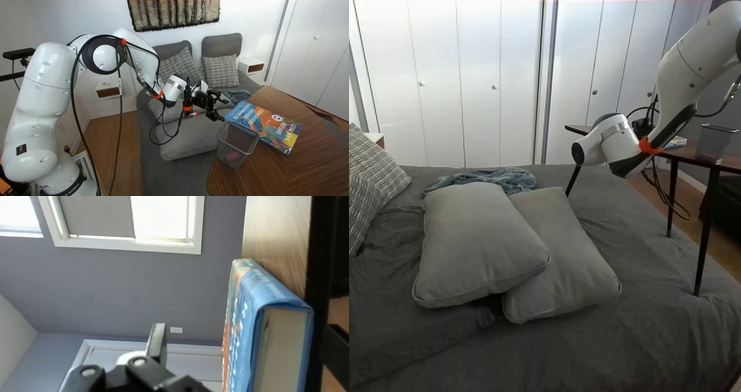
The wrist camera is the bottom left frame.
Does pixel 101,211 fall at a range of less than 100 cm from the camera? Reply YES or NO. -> NO
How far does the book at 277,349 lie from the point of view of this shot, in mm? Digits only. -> 169
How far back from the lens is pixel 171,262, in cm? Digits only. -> 233.2
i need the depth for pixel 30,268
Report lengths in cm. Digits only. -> 247.4
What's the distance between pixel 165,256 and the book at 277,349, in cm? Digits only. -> 216.1
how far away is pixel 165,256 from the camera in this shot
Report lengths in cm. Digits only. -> 230.1
